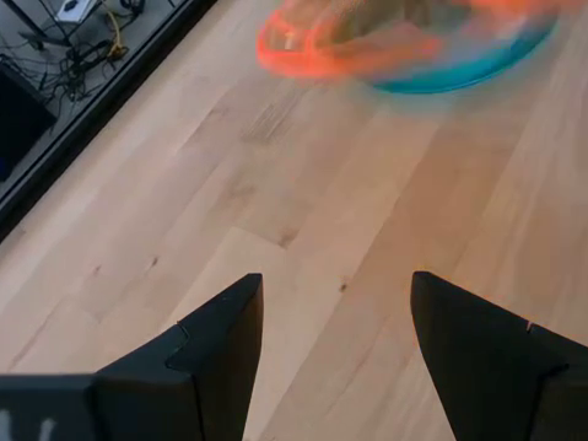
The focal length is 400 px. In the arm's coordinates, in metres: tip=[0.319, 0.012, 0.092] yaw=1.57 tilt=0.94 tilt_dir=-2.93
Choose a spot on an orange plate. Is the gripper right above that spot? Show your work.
Orange plate: pixel (379, 36)
Where the gripper would land: (377, 375)
Gap right in the image ≈ 0.030 m
Gap up in the image ≈ 0.261 m
Image right, in the arm's axes = (cos(yaw), sin(yaw)) = (cos(1.57), sin(1.57)) = (0.001, 1.000)
Image up, in the arm's axes = (-sin(yaw), cos(yaw)) = (-1.000, 0.001)
Move = gap right * image right + gap up * image up = 0.030 * (0.001, 1.000) + 0.261 * (-1.000, 0.001) = (-0.261, 0.030) m
New position = tip + move = (0.319, 0.012) + (-0.261, 0.030) = (0.058, 0.042) m
Length of the move = sqrt((-0.261)^2 + 0.030^2) = 0.263 m
Lined up (within 0.02 m)? 0.263 >= 0.02, so no
